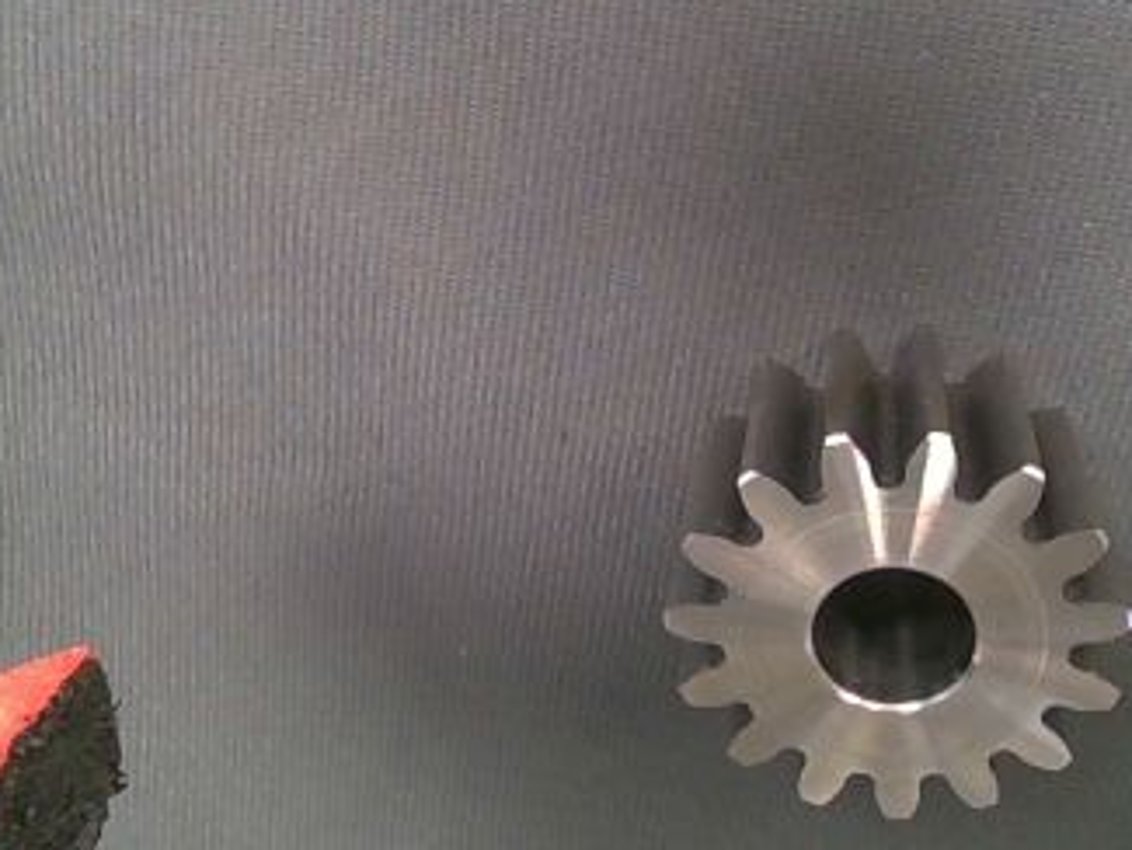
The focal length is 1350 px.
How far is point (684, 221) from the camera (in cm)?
13.8
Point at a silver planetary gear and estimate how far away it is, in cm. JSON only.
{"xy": [896, 548], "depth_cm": 11.7}
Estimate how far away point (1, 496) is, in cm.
16.3
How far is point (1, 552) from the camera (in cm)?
16.6
